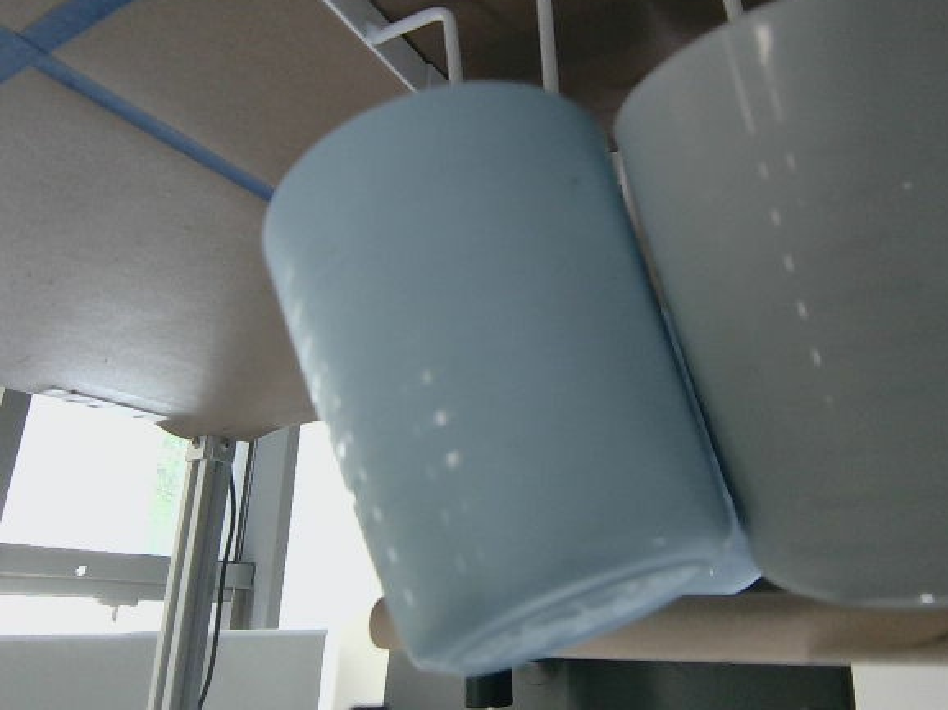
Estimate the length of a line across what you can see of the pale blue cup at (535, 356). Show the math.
Physical span ≈ 6.3 cm
Edge pixels: (330, 431), (658, 312)
Span in pixels = √((658 - 330)² + (431 - 312)²) = 349 px
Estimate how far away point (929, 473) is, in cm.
9.8
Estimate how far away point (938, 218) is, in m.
0.099
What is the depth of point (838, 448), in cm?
10.4
